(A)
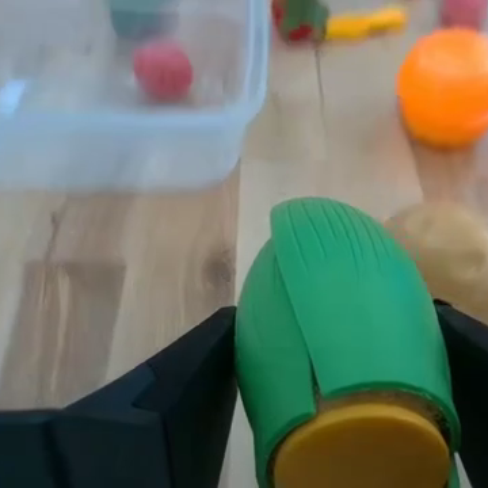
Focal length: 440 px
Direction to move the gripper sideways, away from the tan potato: left.
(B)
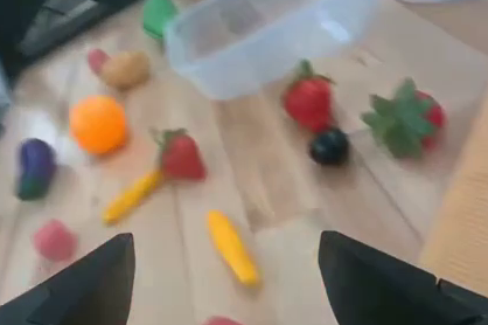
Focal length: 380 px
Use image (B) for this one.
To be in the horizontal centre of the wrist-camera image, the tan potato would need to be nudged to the right.
